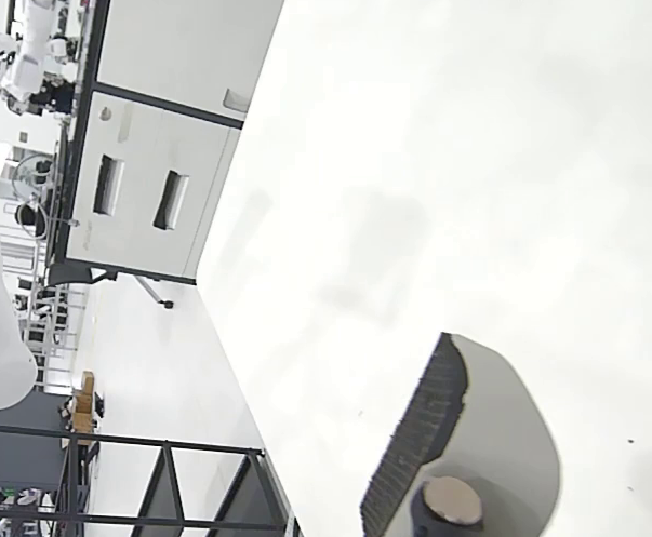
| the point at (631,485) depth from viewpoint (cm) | 25.4 |
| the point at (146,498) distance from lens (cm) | 167.1 |
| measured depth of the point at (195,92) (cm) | 96.5 |
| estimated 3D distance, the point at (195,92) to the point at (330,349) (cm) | 66.5 |
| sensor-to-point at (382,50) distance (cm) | 52.1 |
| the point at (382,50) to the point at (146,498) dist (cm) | 167.6 |
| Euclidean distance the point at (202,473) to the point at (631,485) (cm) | 241.5 |
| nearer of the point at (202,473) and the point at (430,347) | point at (430,347) |
